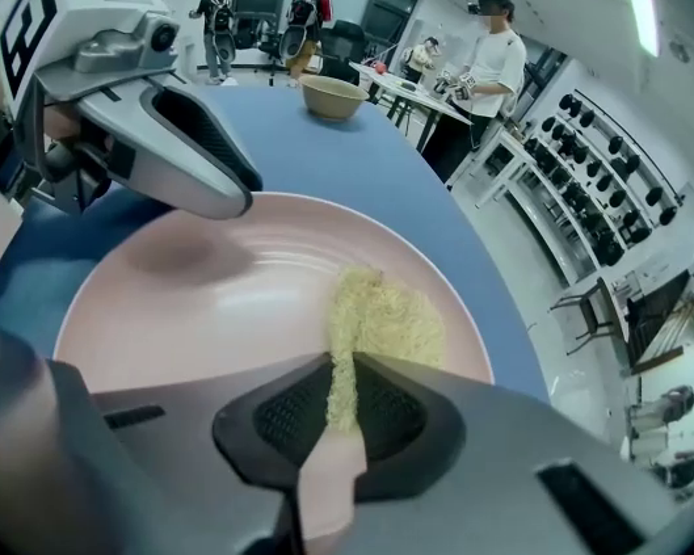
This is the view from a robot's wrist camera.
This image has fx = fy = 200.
**Question:** Please determine how far apart the plate at (209,308) and the point at (340,116) are.
(A) 32.2 cm
(B) 21.3 cm
**Answer:** A

**Question:** Could you work out the distance between the point at (483,353) and the point at (379,175)?
(A) 12.7 cm
(B) 21.5 cm
**Answer:** B

**Question:** How far does the point at (193,326) lie from the point of view of this shot?
(A) 5.8 cm
(B) 10.0 cm
(C) 17.4 cm
**Answer:** B

